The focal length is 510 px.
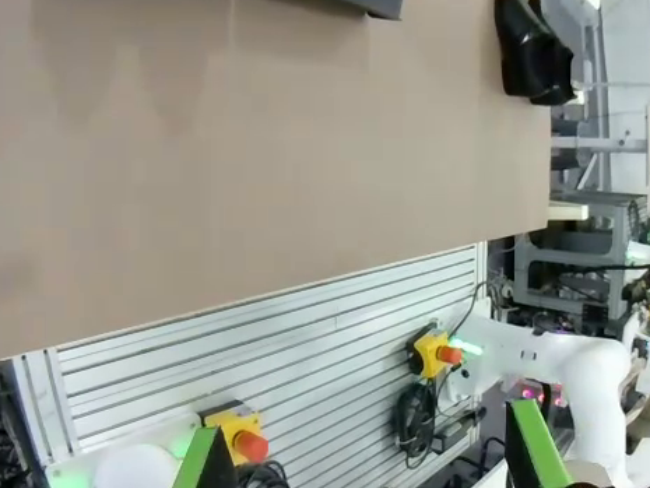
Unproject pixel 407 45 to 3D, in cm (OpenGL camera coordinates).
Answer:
(12.2, 30.5, -73.4)

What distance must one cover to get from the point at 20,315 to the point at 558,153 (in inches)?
109.79

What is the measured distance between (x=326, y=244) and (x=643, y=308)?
2.528m

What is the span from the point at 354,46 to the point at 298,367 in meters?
0.511

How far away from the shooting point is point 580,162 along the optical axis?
267.1cm

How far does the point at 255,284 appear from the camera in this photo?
58.8 centimetres

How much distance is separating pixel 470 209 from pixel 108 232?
2.127 ft

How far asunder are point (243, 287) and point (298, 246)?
90 millimetres

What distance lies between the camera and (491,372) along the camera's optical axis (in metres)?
1.086

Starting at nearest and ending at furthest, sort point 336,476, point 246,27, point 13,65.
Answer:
1. point 13,65
2. point 246,27
3. point 336,476

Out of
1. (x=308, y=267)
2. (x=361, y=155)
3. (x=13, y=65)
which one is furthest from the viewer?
(x=361, y=155)

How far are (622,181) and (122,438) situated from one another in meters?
4.049

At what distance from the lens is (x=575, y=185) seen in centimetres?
333.9

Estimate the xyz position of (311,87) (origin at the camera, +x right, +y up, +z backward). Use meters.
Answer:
(-0.019, 0.195, -0.614)

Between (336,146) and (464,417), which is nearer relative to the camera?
(336,146)

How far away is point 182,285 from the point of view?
52.2cm

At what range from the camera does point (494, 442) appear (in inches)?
116.76

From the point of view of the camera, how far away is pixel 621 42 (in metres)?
3.413

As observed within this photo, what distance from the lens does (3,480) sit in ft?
3.534

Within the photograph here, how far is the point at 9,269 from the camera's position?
39.3cm

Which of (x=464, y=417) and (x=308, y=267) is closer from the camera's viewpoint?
(x=308, y=267)

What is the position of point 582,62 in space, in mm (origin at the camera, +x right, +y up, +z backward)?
(2040, 1507, -3575)

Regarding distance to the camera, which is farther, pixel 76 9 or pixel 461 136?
pixel 461 136
